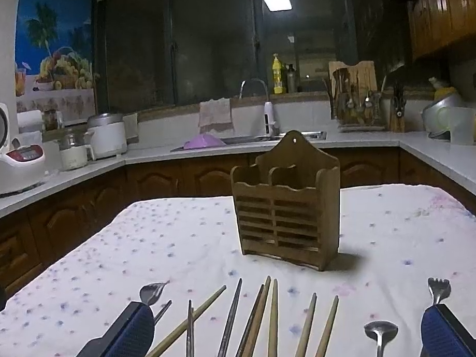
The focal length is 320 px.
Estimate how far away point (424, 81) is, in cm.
187.2
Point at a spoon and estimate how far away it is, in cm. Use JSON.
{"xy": [379, 330], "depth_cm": 29.8}
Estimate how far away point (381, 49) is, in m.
1.869
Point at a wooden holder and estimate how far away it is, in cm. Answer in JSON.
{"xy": [287, 196], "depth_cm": 42.7}
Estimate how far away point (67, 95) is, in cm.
179.6
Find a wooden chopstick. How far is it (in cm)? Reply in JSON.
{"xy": [177, 332], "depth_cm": 31.9}
